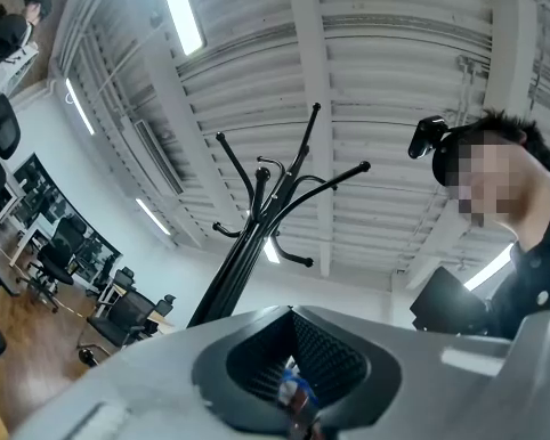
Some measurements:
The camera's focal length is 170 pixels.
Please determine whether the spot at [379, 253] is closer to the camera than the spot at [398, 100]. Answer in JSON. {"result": false}
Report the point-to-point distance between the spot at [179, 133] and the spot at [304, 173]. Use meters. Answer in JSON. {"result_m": 1.69}
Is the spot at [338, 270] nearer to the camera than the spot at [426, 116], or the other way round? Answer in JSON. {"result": "spot at [426, 116]"}
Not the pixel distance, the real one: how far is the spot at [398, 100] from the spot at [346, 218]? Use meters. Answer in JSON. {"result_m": 1.66}
